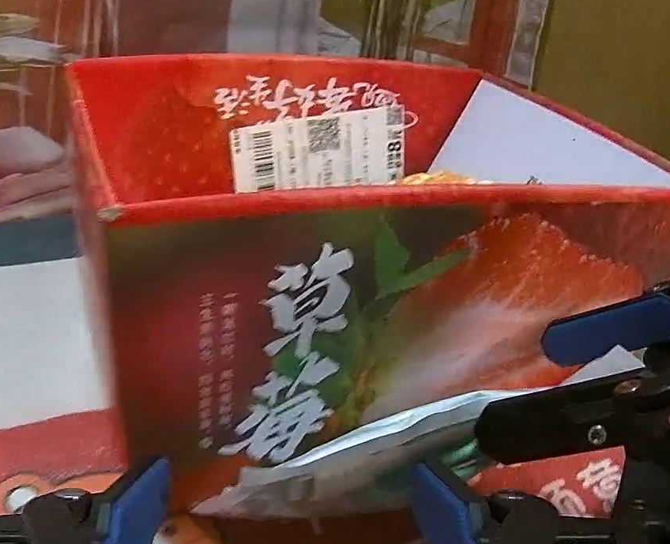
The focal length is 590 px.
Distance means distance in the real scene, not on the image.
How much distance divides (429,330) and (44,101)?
41.4 centimetres

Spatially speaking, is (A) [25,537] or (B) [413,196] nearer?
(A) [25,537]

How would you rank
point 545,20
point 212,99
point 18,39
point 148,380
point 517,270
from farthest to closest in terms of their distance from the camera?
point 545,20
point 18,39
point 212,99
point 517,270
point 148,380

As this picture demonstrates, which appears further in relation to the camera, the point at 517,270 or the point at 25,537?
the point at 517,270

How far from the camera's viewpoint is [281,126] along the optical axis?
356 mm

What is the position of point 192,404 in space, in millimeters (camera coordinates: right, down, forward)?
(-43, 40, 169)

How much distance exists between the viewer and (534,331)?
0.223m

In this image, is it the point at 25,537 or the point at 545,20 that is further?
the point at 545,20

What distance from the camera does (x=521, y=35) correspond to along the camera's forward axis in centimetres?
61.1

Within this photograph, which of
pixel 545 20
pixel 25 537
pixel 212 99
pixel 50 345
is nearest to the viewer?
pixel 25 537

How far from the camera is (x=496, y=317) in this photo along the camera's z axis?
20.8 cm

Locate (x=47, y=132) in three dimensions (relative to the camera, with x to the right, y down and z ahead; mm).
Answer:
(-250, -128, 463)

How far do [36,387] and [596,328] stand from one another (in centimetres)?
24.1

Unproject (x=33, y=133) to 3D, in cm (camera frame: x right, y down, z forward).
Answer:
(-26.2, -12.7, 45.7)

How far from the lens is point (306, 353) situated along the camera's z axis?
17.7cm

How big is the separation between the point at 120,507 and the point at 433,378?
0.139m

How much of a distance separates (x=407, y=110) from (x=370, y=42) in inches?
7.82

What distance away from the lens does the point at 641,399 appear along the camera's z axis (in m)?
0.122

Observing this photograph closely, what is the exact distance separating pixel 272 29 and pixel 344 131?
0.193 m

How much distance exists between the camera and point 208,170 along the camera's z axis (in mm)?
349

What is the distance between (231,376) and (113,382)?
0.035 metres

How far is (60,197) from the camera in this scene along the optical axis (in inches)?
19.61

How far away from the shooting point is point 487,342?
0.213m
